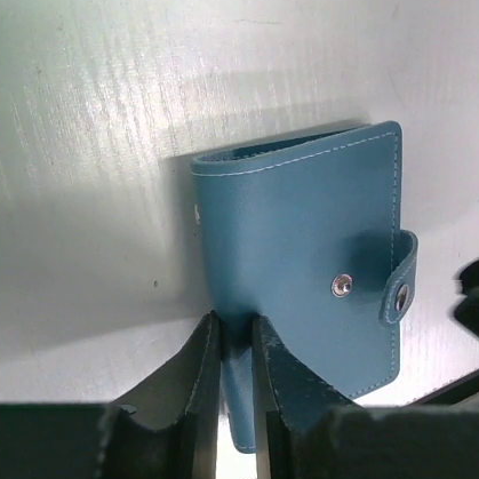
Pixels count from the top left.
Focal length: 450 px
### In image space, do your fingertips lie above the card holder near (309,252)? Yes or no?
No.

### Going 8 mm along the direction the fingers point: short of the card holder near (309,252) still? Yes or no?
yes

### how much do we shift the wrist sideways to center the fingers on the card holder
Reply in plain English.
25 mm to the right, roughly.

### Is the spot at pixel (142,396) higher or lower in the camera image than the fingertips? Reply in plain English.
In the camera image, the spot at pixel (142,396) appears lower than the fingertips.

